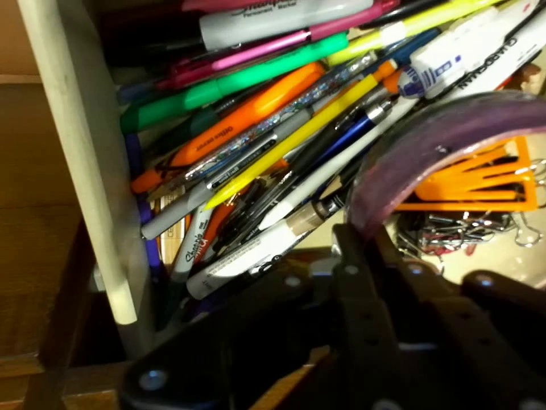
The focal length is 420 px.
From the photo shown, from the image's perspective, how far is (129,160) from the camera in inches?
10.12

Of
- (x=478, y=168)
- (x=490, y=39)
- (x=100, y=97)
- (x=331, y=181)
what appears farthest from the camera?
(x=331, y=181)

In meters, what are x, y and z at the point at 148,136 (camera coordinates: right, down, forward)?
(-0.076, -0.042, 0.255)

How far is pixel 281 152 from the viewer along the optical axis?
0.254m

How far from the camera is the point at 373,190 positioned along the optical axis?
0.153m

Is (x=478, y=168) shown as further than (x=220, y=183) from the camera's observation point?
No

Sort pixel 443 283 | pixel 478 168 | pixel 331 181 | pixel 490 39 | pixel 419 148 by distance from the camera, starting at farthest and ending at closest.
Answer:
pixel 331 181 → pixel 490 39 → pixel 478 168 → pixel 419 148 → pixel 443 283

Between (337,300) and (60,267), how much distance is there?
20.1cm

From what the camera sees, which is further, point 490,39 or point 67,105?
point 490,39

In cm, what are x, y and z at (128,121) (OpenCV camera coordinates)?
(-8.2, -4.7, 23.9)

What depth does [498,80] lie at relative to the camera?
247mm

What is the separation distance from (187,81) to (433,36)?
0.458ft

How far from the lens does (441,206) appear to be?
0.562ft

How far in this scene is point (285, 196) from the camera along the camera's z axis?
0.924 feet

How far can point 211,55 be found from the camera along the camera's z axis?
0.218 m

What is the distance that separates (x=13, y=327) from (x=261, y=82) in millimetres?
182

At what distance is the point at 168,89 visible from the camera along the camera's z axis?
0.754 feet

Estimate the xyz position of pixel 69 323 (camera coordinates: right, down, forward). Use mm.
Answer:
(-112, 65, 233)

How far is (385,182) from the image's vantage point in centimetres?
14.8

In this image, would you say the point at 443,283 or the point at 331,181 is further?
the point at 331,181

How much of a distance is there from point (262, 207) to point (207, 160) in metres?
0.051

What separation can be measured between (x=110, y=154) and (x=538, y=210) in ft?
0.666

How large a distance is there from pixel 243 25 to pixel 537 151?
14.3cm
